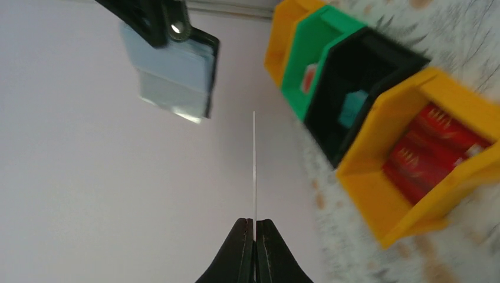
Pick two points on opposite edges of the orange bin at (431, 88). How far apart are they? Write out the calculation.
Physical size ≈ 14.7 cm
Edges: (386, 91), (457, 203)
Apparent size = sqrt((457 - 386)^2 + (203 - 91)^2) = 133 px
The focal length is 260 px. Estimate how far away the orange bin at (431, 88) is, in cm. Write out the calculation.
Distance = focal length * physical size / apparent size = 260 * 14.7 / 133 = 28.7 cm
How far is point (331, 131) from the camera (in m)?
0.442
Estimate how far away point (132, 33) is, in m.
0.255
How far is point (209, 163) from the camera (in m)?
0.561
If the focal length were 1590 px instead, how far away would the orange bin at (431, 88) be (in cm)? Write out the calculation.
Distance = focal length * physical size / apparent size = 1590 * 14.7 / 133 = 175.7 cm
